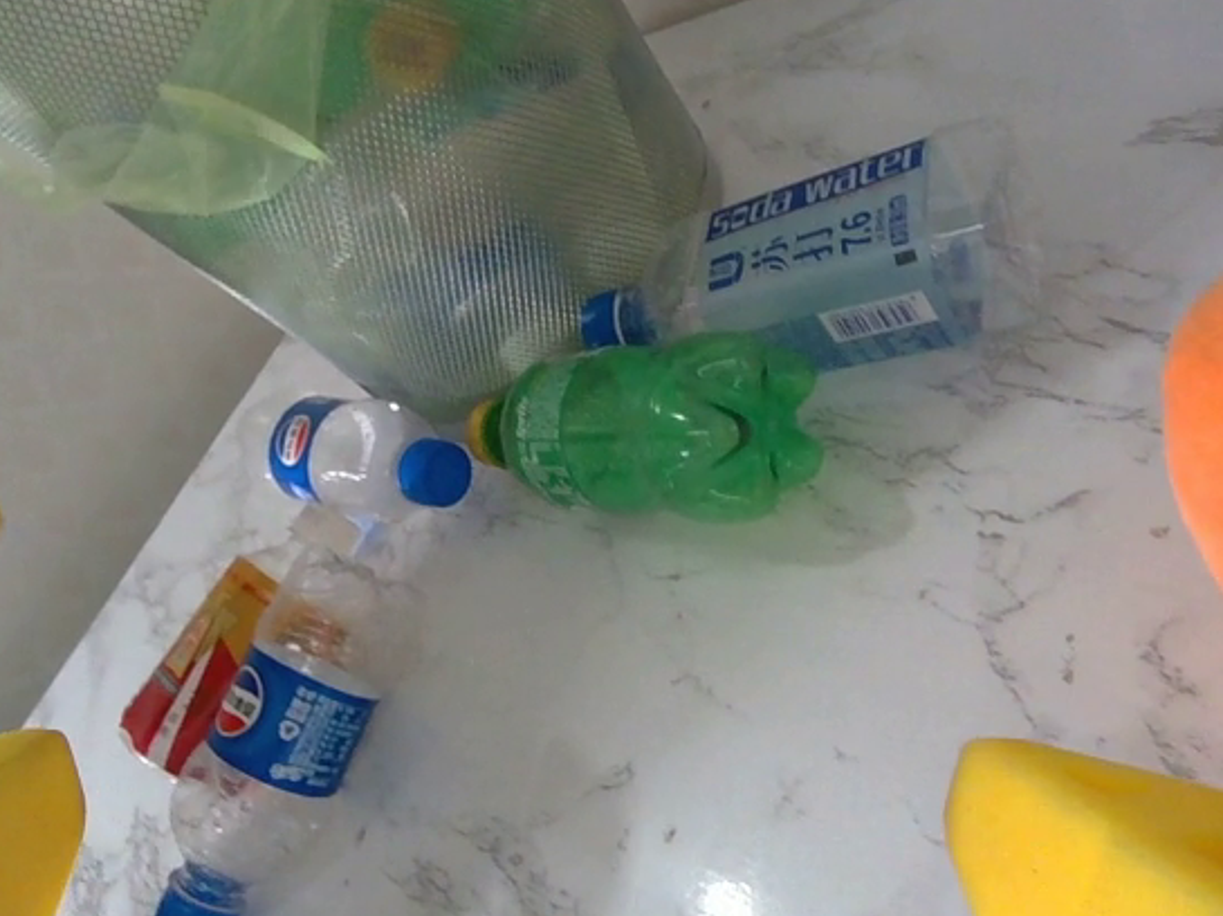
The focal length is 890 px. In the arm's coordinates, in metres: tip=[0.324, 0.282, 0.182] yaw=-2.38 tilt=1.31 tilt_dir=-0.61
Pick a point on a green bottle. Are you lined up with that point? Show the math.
Green bottle: at (654, 429)
Going straight down, the gripper lands: below the picture
Offset right in the picture ≈ -0.025 m
Offset up in the picture ≈ 0.162 m
Picture right, in the arm's axes = (cos(yaw), sin(yaw)) = (cos(-2.38), sin(-2.38)) = (-0.724, -0.690)
Picture up, in the arm's axes = (-sin(yaw), cos(yaw)) = (0.690, -0.724)
Move = offset right × picture right + offset up × picture up = -0.025 × (-0.724, -0.690) + 0.162 × (0.690, -0.724) = (0.130, -0.100) m
New position = tip + move = (0.324, 0.282) + (0.130, -0.100) = (0.454, 0.182) m
Length of the move = √(0.130² + (-0.100)²) = 0.164 m
Lined up (within 0.02 m)? 0.164 ≥ 0.02, so no
